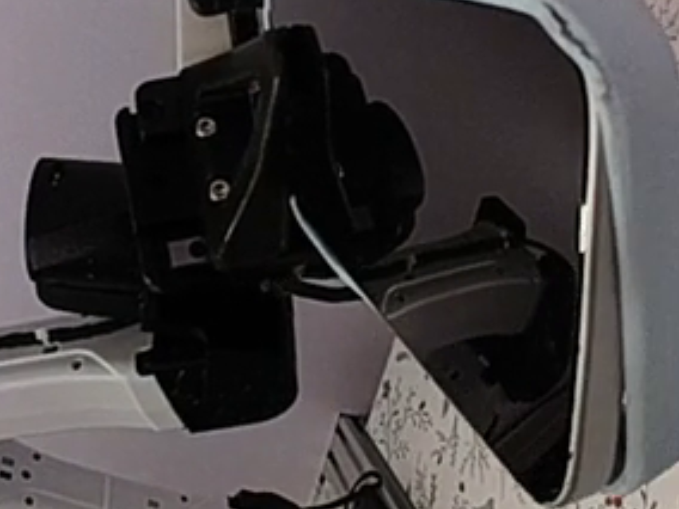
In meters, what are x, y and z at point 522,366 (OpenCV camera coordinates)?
(0.026, 0.016, 0.114)

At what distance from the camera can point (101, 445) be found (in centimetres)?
76.9

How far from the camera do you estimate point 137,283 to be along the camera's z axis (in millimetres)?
341

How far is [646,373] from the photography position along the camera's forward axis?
0.312ft

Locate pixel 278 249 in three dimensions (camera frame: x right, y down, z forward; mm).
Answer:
(-18, -1, 240)

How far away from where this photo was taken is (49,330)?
1.315ft

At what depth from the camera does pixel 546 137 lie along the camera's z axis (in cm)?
9.4

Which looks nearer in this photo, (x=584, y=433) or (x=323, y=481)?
(x=584, y=433)

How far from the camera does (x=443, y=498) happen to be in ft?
1.930

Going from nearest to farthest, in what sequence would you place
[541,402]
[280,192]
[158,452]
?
[541,402]
[280,192]
[158,452]

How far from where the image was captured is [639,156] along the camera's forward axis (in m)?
0.083

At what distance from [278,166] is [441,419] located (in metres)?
0.447

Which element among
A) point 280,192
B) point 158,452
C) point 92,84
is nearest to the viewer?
point 280,192

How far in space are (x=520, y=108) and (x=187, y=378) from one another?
0.304m

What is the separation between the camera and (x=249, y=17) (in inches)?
10.98

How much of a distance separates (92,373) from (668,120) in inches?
13.79

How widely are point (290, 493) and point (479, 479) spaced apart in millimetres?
341

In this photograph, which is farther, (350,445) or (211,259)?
(350,445)

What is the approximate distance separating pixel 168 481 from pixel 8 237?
294mm

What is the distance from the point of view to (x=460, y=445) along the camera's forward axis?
58.7 cm

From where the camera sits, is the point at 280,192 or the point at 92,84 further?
the point at 92,84

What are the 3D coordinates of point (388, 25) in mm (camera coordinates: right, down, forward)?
(9, -41, 142)

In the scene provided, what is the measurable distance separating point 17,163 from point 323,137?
0.550 m
